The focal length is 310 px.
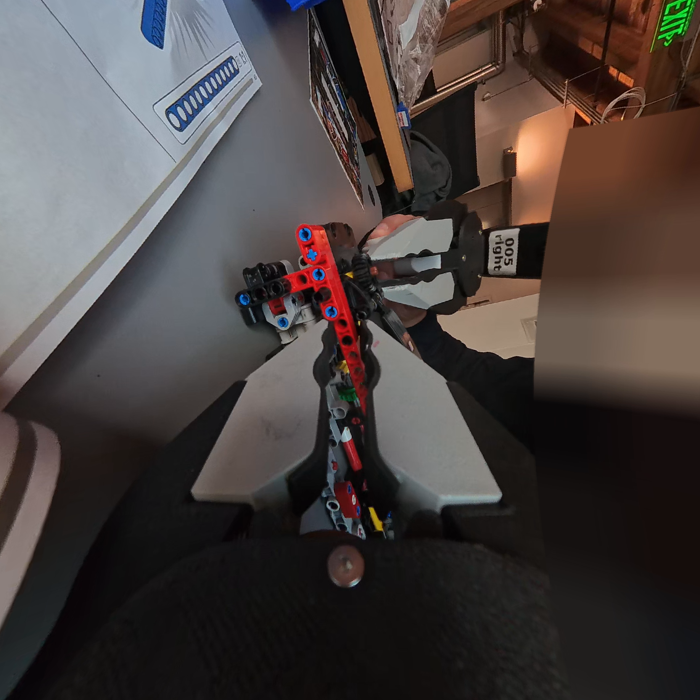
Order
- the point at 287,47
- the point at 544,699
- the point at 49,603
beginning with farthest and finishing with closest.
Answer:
the point at 287,47 > the point at 49,603 > the point at 544,699

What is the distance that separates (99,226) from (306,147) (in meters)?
0.24

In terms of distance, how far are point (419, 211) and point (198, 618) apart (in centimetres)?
128.8

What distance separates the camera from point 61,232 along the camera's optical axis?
77mm

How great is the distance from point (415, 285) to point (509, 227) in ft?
0.41

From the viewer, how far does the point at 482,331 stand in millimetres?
3083

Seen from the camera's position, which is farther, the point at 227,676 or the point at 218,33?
the point at 218,33

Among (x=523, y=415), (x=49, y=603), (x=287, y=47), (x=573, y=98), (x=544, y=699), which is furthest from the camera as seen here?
(x=573, y=98)

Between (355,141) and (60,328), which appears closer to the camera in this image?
(60,328)

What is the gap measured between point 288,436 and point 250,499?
1.7 cm

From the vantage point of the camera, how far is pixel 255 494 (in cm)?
6.4

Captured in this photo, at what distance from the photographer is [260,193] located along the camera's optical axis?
0.18 m

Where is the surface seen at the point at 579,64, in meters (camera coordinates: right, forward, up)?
(3.304, 4.437, 4.110)

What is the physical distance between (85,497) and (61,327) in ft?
0.14

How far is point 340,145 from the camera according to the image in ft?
1.29

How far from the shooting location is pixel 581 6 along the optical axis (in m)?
4.44

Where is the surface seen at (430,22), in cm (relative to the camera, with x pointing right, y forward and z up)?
(16.3, 61.6, 65.5)

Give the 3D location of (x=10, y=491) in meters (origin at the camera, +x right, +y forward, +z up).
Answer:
(-0.044, 0.040, -0.018)

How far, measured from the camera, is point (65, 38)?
8.9cm

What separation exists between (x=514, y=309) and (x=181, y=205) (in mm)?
3424

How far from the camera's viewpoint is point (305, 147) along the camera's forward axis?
0.27 metres

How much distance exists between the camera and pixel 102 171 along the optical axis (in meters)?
0.09

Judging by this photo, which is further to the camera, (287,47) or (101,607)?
(287,47)
